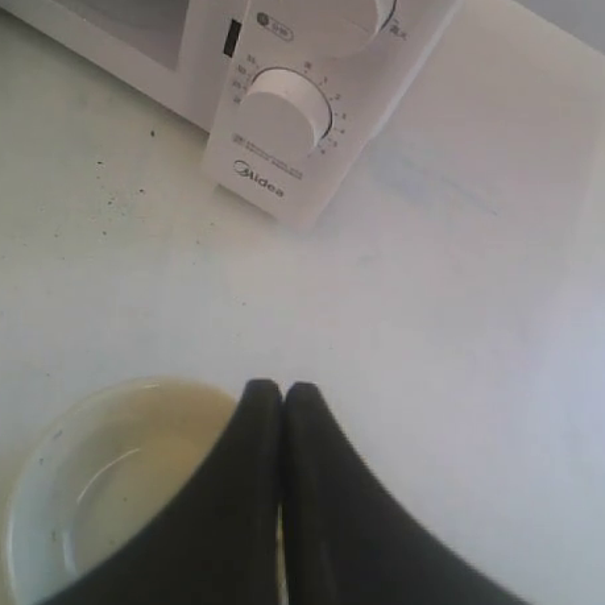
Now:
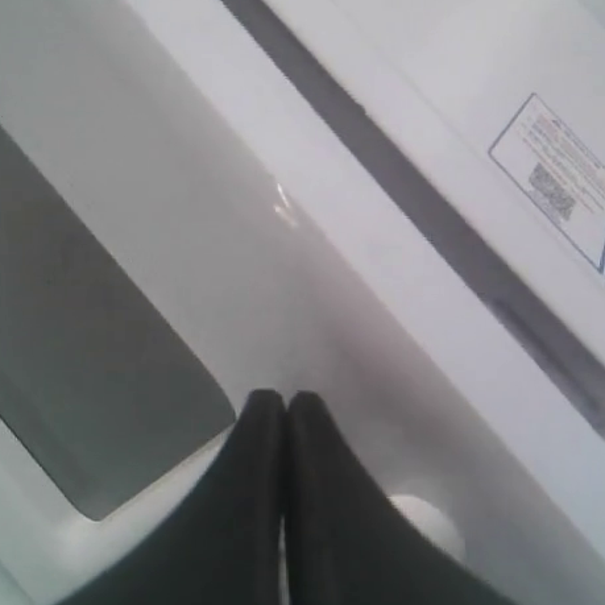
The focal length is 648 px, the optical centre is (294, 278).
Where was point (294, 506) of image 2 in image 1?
on the gripper
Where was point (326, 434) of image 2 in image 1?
on the gripper
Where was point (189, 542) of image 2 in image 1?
on the gripper
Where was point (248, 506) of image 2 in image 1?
on the gripper
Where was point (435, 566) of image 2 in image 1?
on the gripper
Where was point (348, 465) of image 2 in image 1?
on the gripper
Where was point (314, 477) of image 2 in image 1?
on the gripper
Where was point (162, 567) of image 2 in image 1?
on the gripper
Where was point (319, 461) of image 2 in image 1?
on the gripper
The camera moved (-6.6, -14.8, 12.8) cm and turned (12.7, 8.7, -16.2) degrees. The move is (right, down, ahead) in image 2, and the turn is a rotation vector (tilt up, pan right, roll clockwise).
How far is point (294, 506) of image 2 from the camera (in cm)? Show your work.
Match in image 1: it moves with the camera, so can't triangulate
Depth by eye ≈ 9.6 cm
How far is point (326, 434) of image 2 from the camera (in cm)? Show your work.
Match in image 1: it moves with the camera, so can't triangulate
Depth by eye ≈ 10.0 cm
